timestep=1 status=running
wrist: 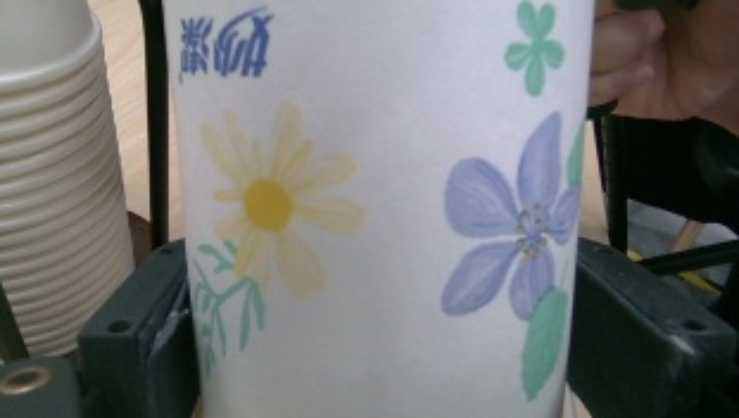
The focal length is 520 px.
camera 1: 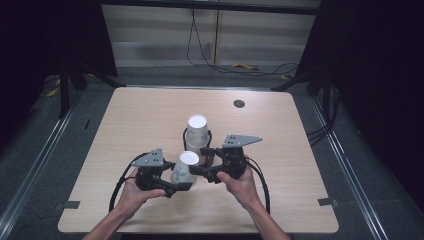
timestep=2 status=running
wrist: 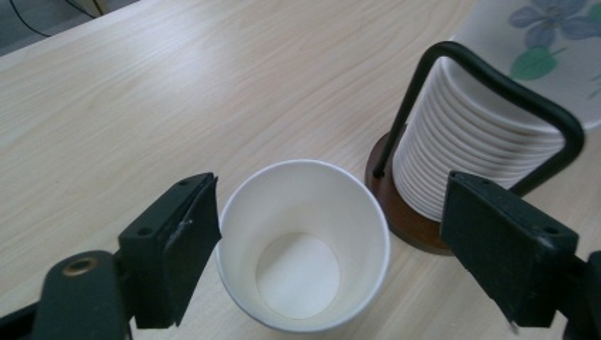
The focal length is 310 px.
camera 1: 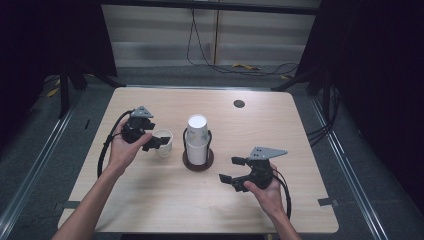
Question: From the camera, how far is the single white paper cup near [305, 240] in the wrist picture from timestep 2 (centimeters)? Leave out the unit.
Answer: 21.0

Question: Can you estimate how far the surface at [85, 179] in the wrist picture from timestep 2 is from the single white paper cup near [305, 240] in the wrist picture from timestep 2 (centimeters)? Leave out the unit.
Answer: 17.0

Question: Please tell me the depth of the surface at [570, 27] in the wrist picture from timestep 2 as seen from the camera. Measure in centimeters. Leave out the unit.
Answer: 9.4

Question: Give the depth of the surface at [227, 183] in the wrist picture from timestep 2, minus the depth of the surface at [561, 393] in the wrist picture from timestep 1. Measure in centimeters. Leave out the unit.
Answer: 16.2

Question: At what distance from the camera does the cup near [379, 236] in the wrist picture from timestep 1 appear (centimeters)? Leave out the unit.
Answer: 4.9

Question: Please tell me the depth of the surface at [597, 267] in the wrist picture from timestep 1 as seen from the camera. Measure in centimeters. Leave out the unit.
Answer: 7.5

